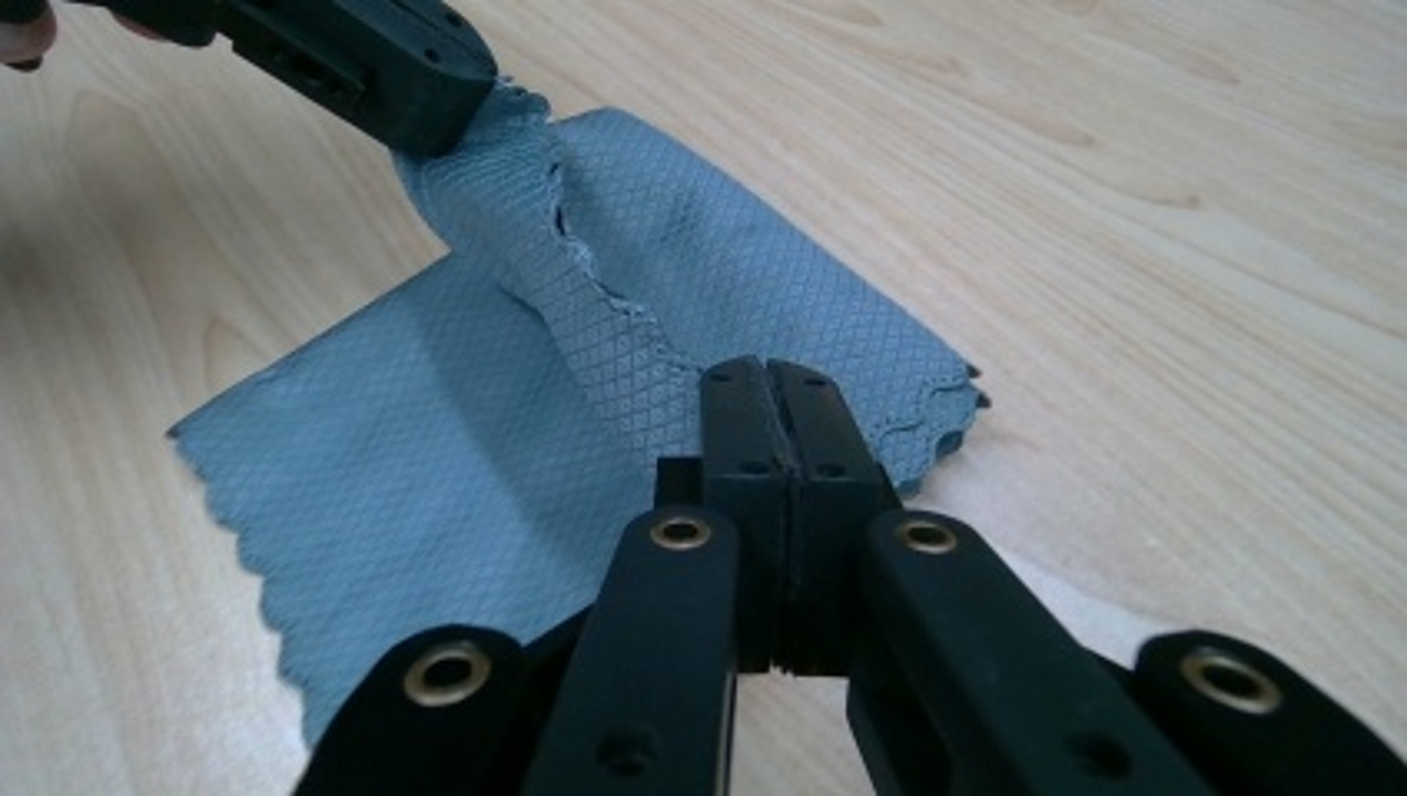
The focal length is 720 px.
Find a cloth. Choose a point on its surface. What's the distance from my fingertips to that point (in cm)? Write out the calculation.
Where the fingertips would meet: pixel (759, 439), depth ≈ 11.2 cm
Cloth: pixel (423, 462), depth ≈ 16.0 cm
Ahead = object depth - fingertip depth = 16.0 - 11.2 = 4.8 cm
Right of the fingertips ≈ -7.1 cm
Down from the fingertips ≈ 0.8 cm
Total distance = sqrt(ahead^2 + right^2 + down^2) = sqrt(4.8^2 + (-7.1)^2 + 0.8^2) = 8.6 cm
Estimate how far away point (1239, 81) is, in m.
0.222
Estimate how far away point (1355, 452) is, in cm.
15.4
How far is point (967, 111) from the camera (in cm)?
21.9
